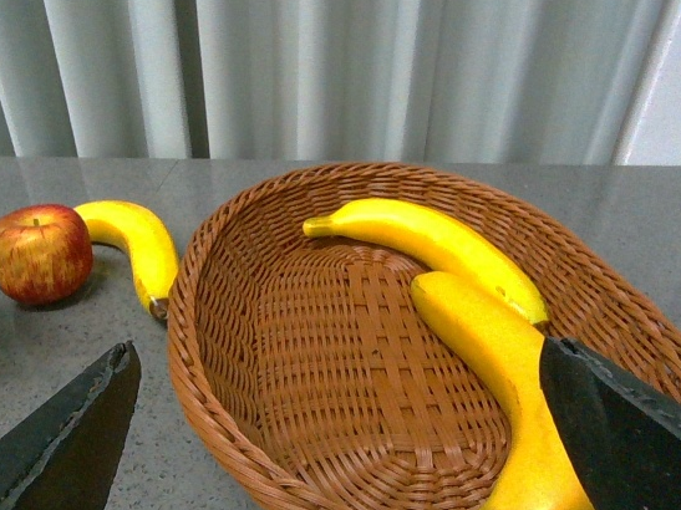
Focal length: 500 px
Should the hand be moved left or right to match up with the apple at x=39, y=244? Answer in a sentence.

Compared with the jaws, the apple at x=39, y=244 is off to the left.

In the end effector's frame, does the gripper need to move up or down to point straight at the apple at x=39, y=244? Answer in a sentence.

For pointing at the apple at x=39, y=244, the required vertical shift in the gripper's own frame is down.

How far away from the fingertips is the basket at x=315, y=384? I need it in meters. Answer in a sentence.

The separation between the fingertips and the basket at x=315, y=384 measures 0.193 meters.

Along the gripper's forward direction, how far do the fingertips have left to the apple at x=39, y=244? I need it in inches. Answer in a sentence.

Depth-wise, along the approach, the apple at x=39, y=244 lies in front of the fingers by 8.4 inches.

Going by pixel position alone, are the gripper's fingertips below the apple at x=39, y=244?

Yes.

